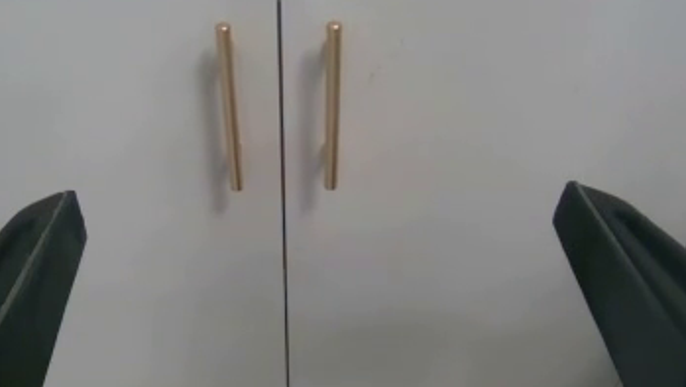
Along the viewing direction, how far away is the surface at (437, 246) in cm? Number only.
66.0
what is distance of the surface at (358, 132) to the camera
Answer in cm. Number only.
56.7
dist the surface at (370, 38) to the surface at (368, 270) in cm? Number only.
25.6
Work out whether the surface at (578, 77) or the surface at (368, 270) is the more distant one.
surface at (368, 270)
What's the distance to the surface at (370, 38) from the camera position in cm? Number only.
51.5
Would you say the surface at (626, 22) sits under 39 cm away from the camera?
No.
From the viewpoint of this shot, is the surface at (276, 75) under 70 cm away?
Yes.
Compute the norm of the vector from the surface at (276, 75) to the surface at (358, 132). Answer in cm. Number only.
9.1
